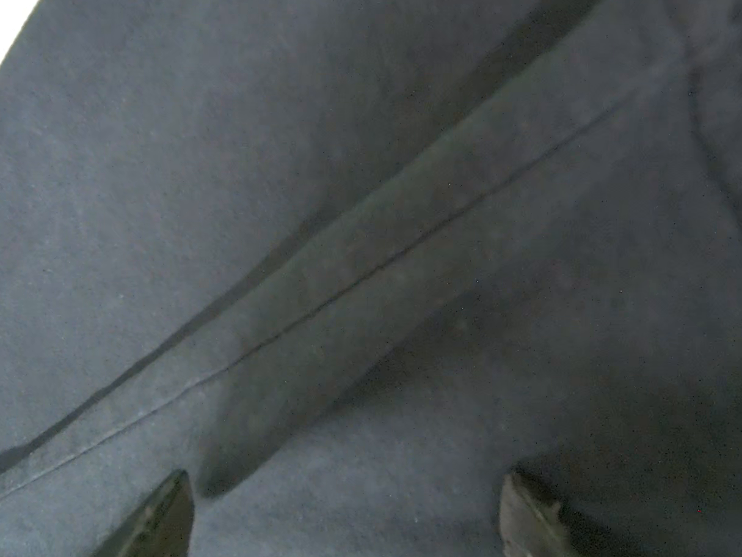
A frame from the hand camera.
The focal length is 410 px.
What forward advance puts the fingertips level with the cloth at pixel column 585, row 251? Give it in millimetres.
10
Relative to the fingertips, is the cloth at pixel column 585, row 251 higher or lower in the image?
higher
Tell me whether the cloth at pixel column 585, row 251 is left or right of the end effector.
right
